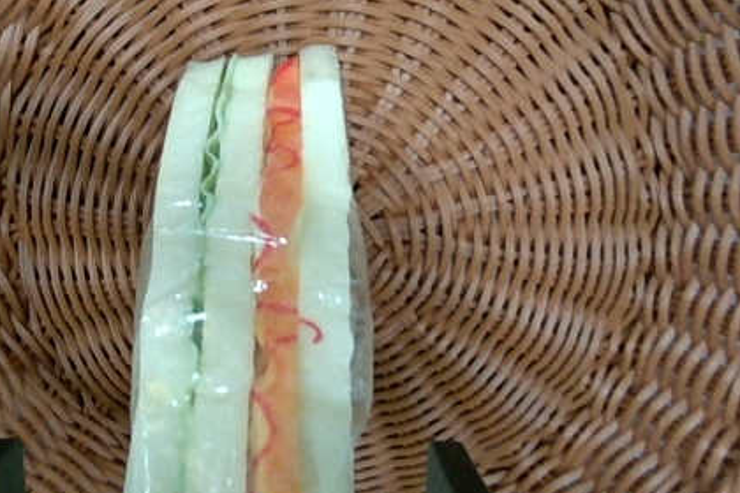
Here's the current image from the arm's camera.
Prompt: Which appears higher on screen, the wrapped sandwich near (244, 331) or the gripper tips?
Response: the wrapped sandwich near (244, 331)

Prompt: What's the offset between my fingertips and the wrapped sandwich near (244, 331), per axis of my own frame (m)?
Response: 0.00 meters to the right, 0.03 meters up, 0.00 meters back

